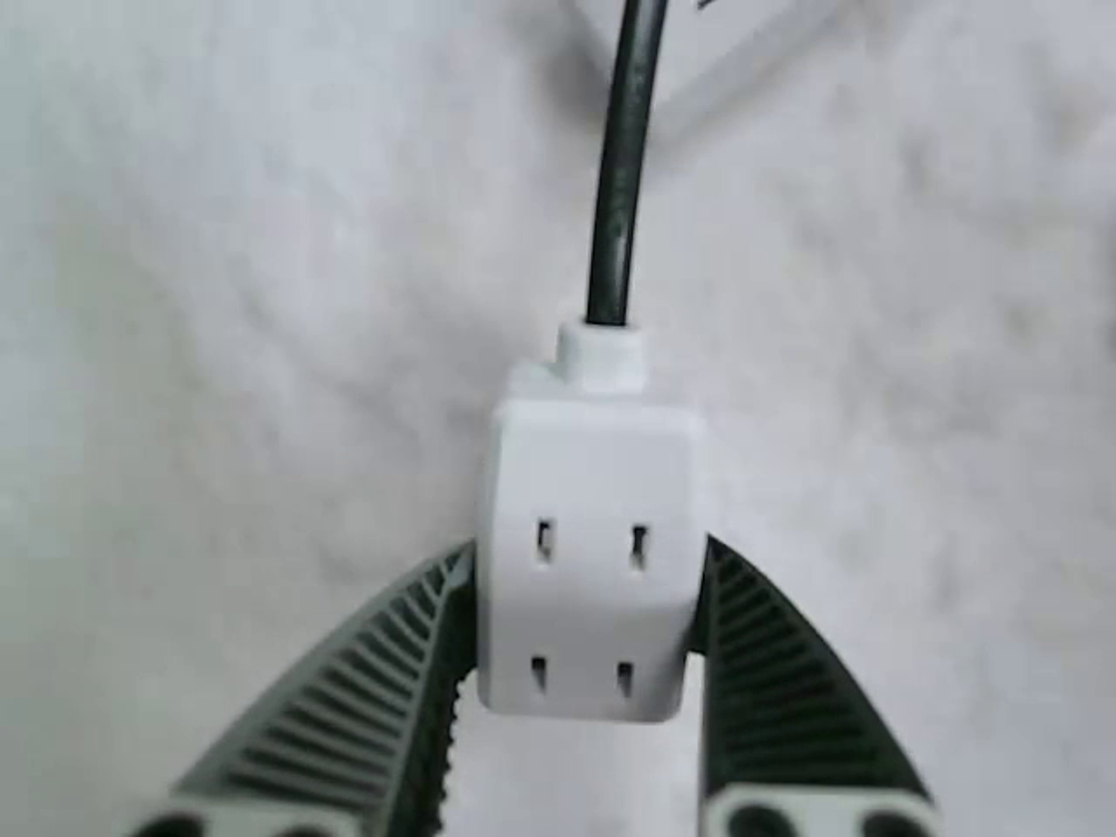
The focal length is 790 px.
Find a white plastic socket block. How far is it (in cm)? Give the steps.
Position in the image: (590, 541)
Endpoints: (579, 717), (605, 326)
Span in the image = sqrt((605 - 579)^2 + (717 - 326)^2) = 392 px
Physical span: about 5.2 cm
Distance from the camera = focal length * physical span / span in the image = 790 * 5.2 / 392 = 10.5 cm
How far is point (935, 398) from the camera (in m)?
0.135
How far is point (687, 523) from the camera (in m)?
0.099
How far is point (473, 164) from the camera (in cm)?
14.0
